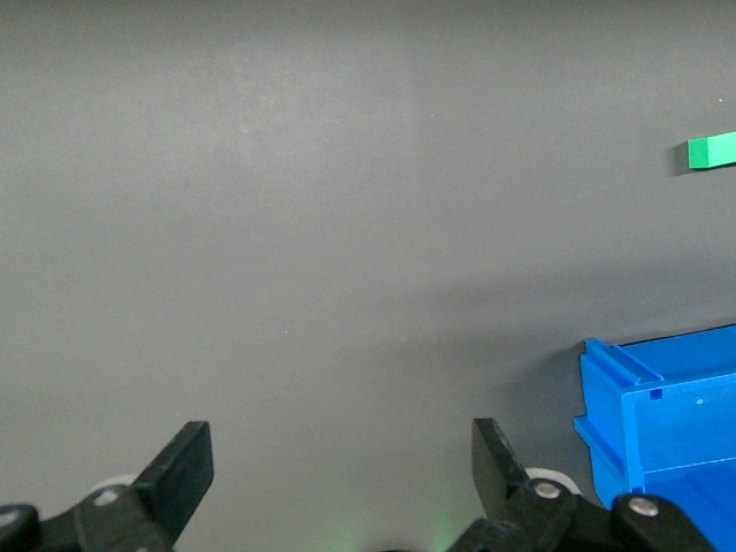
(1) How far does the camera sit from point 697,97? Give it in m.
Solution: 0.530
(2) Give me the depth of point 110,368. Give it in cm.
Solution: 62.5
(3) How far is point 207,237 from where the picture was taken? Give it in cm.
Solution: 58.1
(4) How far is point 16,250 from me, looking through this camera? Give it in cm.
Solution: 58.9
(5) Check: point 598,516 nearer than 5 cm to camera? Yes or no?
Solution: No
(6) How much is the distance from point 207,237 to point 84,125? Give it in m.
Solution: 0.201
